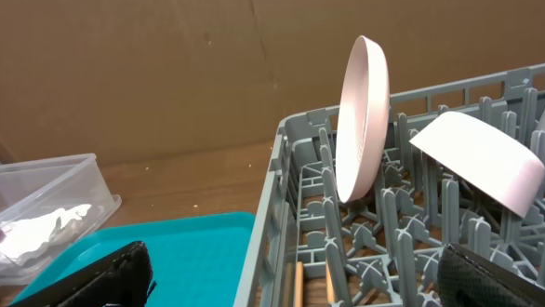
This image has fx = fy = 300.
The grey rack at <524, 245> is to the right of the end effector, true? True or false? True.
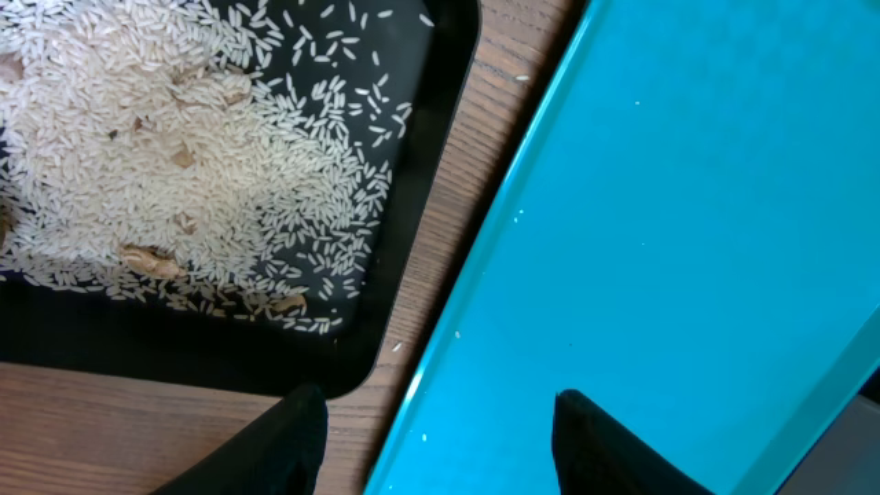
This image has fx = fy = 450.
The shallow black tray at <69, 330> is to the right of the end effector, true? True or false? False.
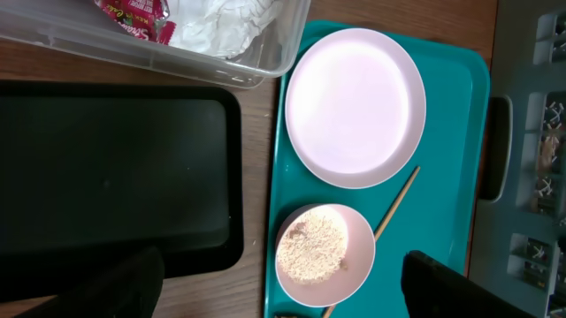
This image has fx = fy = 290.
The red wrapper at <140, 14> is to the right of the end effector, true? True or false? False.
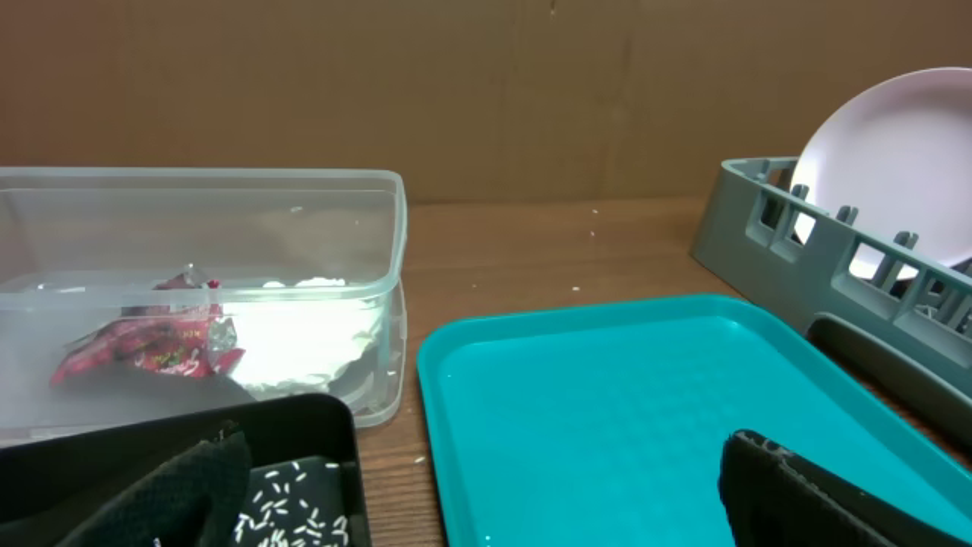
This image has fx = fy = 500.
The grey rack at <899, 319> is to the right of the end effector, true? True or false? True.
